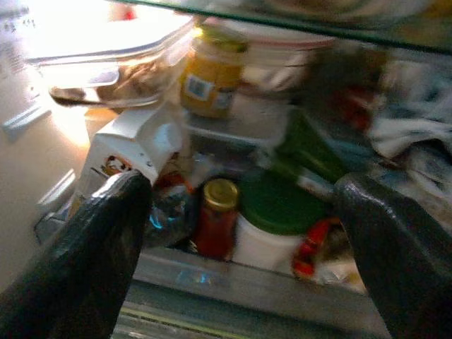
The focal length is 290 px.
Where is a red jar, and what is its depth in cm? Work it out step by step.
Position in the image: (217, 219)
Edges: (199, 214), (236, 222)
Apparent size = √((236 − 199)² + (222 − 214)²) = 38 px
Actual size ≈ 4.0 cm
Depth = focal length × actual size ÷ apparent size = 290 × 4.0 ÷ 38 = 30.5 cm
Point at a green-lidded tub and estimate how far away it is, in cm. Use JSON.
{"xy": [272, 227], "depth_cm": 29.6}
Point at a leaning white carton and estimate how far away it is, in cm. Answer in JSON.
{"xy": [131, 159], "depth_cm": 26.2}
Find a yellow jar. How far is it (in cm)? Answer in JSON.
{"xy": [212, 70], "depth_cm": 29.8}
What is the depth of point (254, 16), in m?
0.163
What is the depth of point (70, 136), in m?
0.348
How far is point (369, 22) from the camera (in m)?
0.156
